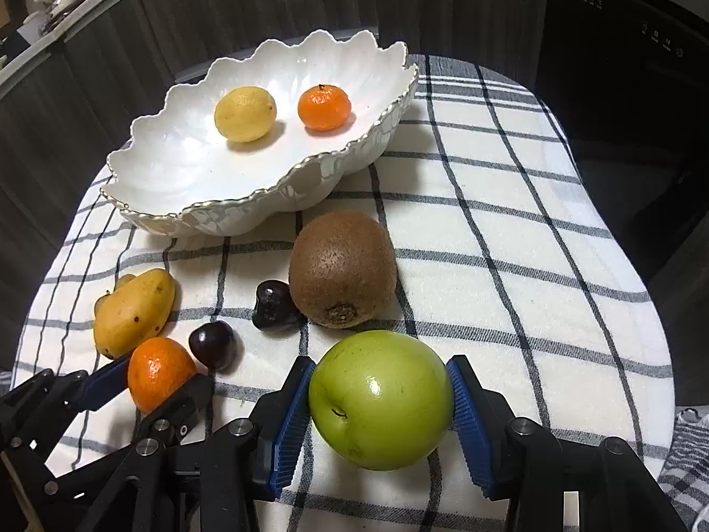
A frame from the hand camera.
- The kiwi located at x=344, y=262 remains still. In the picture, must the green apple travel down or up to get to it?
- Up.
- The kiwi narrower than 2cm?
- No.
- From the camera's view, to reach the checked cloth located at x=513, y=274, which way must the scalloped white bowl located at x=180, y=180 travel horizontally?
- Right.
- Which way across the photo must the lemon be dragged so that it reaches the green apple? Answer right or left.
- Right.
- Answer up or down. In the frame, which way is the scalloped white bowl located at x=180, y=180 from the checked cloth located at x=513, y=274?
- Up.
- How does the green apple compare with the kiwi in distance from the camera? Answer closer or farther.
- Closer.
- Moving the checked cloth located at x=513, y=274 horizontally to reach the kiwi: right or left?
- Left.
- Does the scalloped white bowl located at x=180, y=180 have to move farther from or closer to the camera to get to the kiwi?
- Closer.
